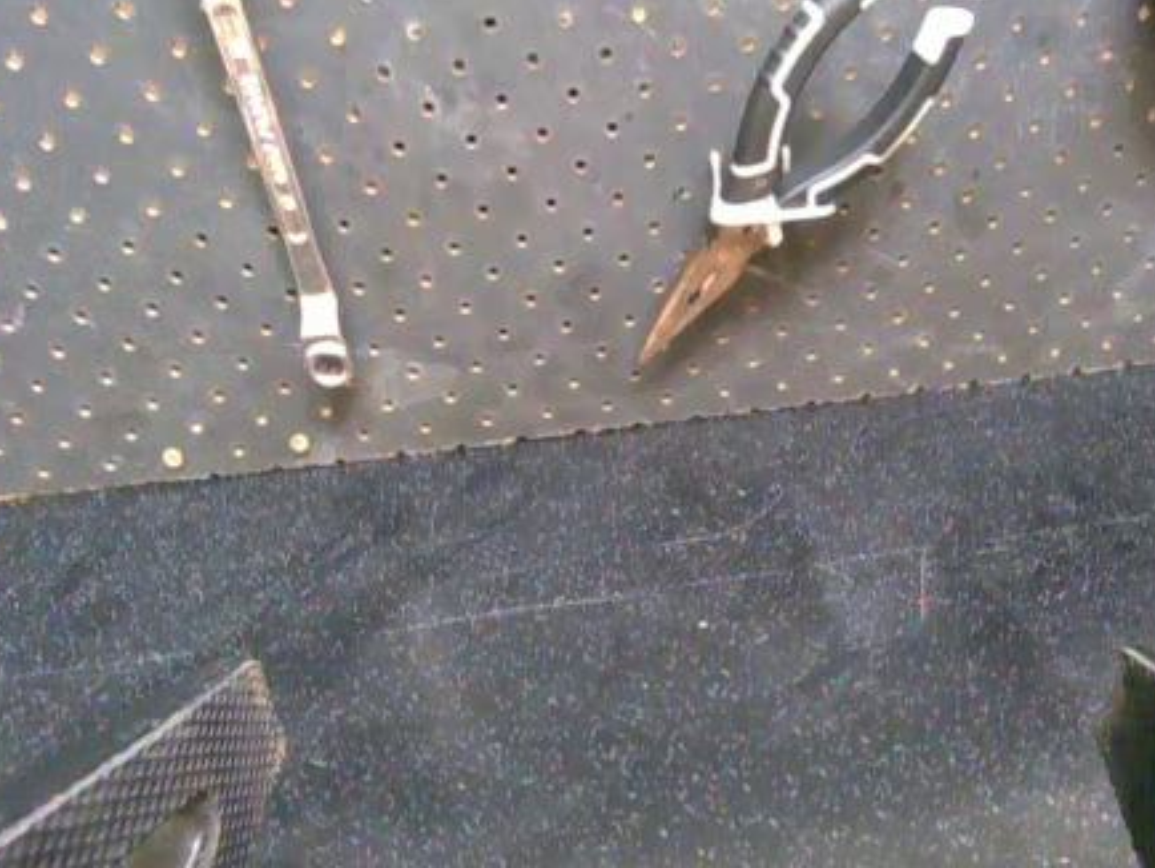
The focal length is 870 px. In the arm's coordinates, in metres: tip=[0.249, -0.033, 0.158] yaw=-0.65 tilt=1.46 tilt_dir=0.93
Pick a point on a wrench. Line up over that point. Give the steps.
Wrench: at (264, 123)
Going straight down, the gripper lands: below the picture
Offset right in the picture ≈ -0.154 m
Offset up in the picture ≈ 0.224 m
Picture right, in the arm's axes = (cos(yaw), sin(yaw)) = (cos(-0.65), sin(-0.65)) = (0.796, -0.605)
Picture up, in the arm's axes = (-sin(yaw), cos(yaw)) = (0.605, 0.796)
Move = offset right × picture right + offset up × picture up = -0.154 × (0.796, -0.605) + 0.224 × (0.605, 0.796) = (0.013, 0.271) m
Target = tip + move = (0.249, -0.033) + (0.013, 0.271) = (0.262, 0.238) m
Length of the move = √(0.013² + 0.271²) = 0.271 m
Lined up before moving (within 0.02 m)? 0.271 ≥ 0.02, so no
